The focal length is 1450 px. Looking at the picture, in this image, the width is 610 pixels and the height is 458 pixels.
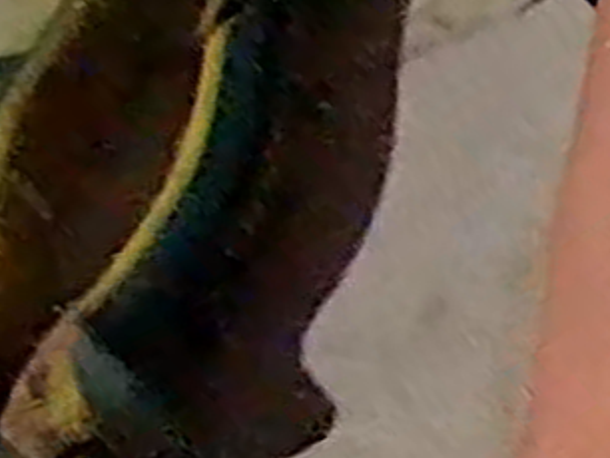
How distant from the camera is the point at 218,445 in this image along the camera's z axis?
21.9 centimetres

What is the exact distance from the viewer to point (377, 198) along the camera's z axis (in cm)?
25.0

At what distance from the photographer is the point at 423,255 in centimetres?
24.1

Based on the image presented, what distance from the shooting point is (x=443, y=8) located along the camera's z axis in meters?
0.278

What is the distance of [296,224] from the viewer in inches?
9.61

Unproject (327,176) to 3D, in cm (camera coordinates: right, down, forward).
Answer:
(0.4, -0.9, 25.0)

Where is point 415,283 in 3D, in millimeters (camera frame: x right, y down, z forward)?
(18, 9, 238)

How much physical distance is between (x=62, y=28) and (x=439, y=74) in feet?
0.224

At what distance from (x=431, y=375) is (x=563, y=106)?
0.060 meters

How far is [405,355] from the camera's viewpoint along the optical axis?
0.756 ft

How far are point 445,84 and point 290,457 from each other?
0.266 ft

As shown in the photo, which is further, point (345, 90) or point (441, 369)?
point (345, 90)

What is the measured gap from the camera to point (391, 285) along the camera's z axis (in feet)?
0.783

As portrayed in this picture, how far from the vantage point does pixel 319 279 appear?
241 mm

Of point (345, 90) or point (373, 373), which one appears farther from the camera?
point (345, 90)

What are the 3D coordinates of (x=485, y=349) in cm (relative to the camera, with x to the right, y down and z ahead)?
(2.8, 1.9, 22.8)

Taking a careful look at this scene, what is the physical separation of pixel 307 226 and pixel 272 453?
0.042m

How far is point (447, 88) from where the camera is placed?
266 mm

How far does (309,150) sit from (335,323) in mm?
33
